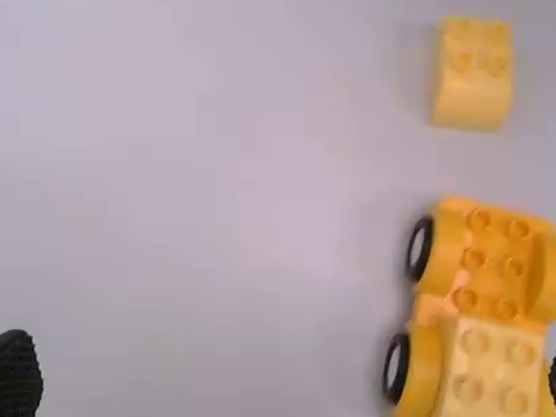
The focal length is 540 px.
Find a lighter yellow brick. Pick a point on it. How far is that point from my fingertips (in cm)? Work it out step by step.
Where the fingertips would meet: at (297, 357), depth ≈ 9.5 cm
Lighter yellow brick: at (486, 384), depth ≈ 18.5 cm
Forward = object depth − fingertip depth = 18.5 − 9.5 = 9.0 cm
Right of the fingertips ≈ 6.6 cm
Down from the fingertips ≈ 4.3 cm
Distance = √(forward² + right² + down²) = √(9.0² + 6.6² + 4.3²) = 12.0 cm
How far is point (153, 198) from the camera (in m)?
0.24
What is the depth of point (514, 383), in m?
0.18
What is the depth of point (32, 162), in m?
0.24
